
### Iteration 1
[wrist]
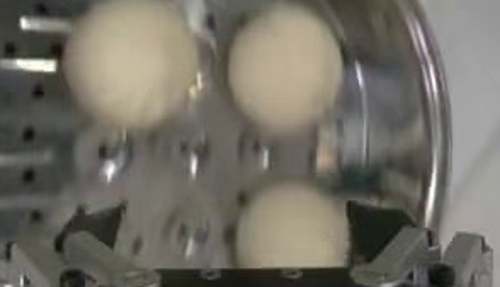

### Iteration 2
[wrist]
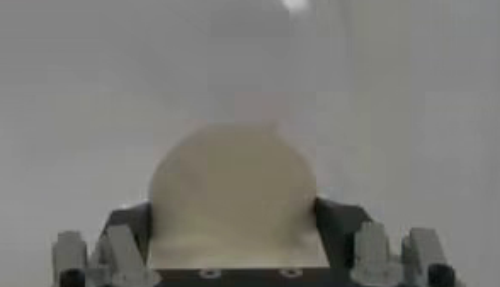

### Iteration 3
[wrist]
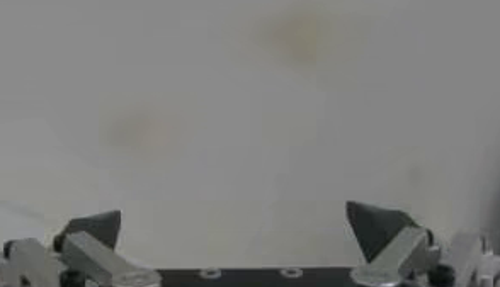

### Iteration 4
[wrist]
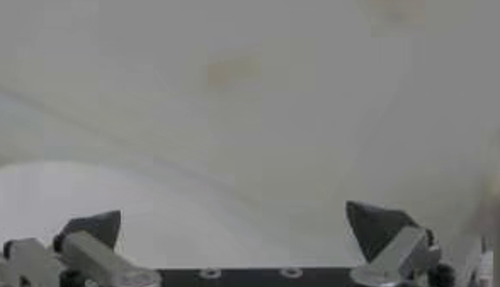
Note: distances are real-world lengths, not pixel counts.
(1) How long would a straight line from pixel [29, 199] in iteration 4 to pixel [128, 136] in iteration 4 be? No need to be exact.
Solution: 293 mm
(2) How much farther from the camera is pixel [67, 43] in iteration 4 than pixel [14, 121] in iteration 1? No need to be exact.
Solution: 378 mm
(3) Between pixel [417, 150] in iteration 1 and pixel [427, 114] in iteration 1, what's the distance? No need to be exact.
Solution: 24 mm
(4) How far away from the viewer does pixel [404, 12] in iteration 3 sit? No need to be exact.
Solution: 701 mm
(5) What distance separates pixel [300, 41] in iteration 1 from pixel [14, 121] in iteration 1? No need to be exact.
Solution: 169 mm
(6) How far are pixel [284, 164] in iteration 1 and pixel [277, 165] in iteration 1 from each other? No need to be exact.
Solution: 5 mm
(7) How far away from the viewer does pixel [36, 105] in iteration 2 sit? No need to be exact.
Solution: 311 mm
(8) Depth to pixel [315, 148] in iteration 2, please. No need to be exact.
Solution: 392 mm
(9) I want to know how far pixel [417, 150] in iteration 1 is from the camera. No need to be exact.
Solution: 369 mm
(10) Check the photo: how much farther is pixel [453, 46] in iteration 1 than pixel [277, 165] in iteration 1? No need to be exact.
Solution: 267 mm
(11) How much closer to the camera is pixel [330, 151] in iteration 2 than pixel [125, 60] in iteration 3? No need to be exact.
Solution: 261 mm
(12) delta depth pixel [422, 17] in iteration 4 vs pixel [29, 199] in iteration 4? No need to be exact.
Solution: 290 mm
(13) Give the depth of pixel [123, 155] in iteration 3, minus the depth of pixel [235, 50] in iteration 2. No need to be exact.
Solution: 326 mm
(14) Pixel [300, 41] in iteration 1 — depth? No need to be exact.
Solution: 334 mm
